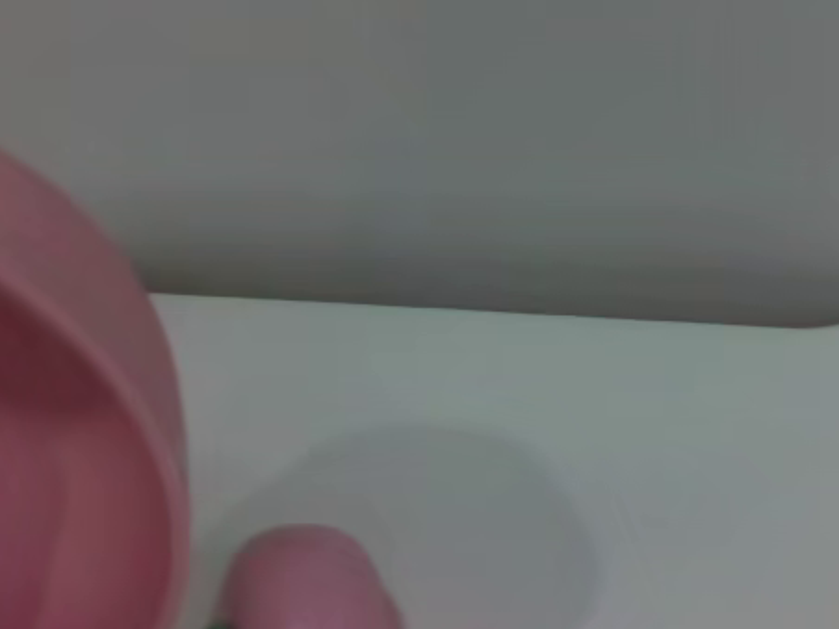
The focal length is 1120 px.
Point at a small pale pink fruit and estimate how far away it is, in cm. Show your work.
Location: (305, 607)
Endpoints: (221, 598), (390, 598)
Apparent size = 390 - 221 = 169 px
Real size ≈ 5.0 cm
Depth = focal length × real size / apparent size = 1120 × 5.0 / 169 = 33.1 cm
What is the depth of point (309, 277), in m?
0.520
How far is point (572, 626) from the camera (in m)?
0.359
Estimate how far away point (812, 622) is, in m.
0.346
